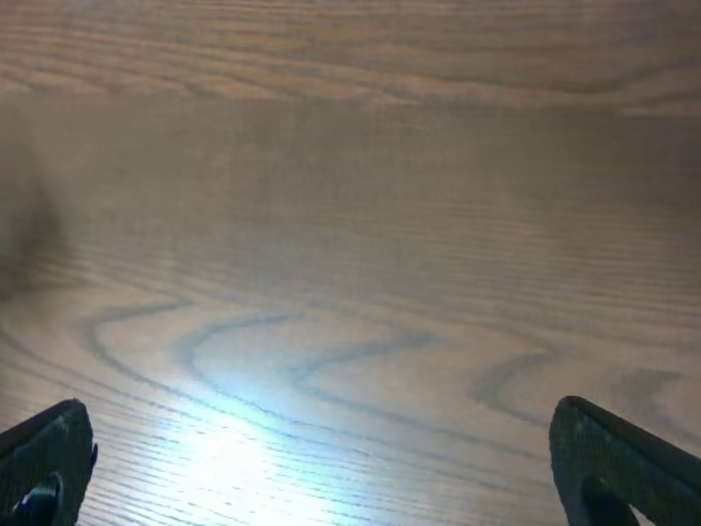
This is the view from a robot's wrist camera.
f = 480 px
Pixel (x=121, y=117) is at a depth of 0.415m.
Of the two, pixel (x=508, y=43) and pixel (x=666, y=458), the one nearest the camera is pixel (x=666, y=458).
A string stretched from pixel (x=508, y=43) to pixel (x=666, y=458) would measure 0.367m.
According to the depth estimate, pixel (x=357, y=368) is 0.357m from the camera.
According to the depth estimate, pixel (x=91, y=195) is 0.411m from the camera.
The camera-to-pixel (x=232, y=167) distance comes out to 0.393m.
